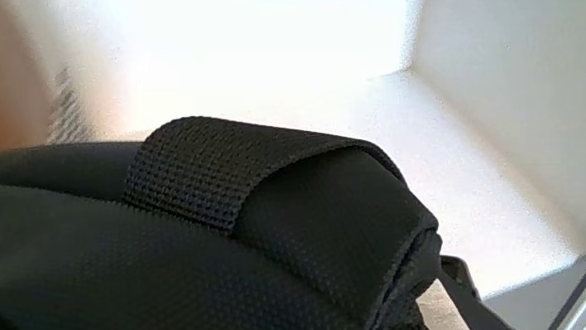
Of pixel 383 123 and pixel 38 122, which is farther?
pixel 383 123

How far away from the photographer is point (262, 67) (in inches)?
36.40

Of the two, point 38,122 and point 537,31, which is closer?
point 38,122

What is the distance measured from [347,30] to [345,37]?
13 mm

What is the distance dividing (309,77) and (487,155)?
1.075 feet

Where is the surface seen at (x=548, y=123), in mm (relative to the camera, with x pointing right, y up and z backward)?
(371, 59, -817)

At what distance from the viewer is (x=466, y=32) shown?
3.133ft

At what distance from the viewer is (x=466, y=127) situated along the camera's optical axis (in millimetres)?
952

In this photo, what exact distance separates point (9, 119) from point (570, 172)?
0.73 meters

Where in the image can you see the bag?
[102,309]

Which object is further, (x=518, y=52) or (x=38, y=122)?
(x=518, y=52)

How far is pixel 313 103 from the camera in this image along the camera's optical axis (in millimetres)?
1010

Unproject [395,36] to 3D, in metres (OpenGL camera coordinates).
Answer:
(0.178, 0.227, -0.994)

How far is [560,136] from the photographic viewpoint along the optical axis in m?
0.80

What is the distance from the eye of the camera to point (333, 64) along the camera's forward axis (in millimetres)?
974

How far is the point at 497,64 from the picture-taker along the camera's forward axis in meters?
0.90

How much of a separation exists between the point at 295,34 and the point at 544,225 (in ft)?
1.58

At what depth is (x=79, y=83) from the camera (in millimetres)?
835
